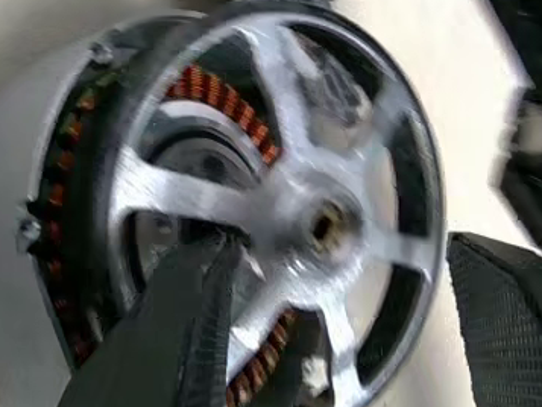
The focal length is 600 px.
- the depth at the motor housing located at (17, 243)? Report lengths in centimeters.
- 7.7 centimeters
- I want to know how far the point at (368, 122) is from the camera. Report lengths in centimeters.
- 12.2 centimeters
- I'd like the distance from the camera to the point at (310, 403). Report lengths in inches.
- 4.3 inches
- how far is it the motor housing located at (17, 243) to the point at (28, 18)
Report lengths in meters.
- 0.046 meters
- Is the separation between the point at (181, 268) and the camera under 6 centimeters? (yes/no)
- no
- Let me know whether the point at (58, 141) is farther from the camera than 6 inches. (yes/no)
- no
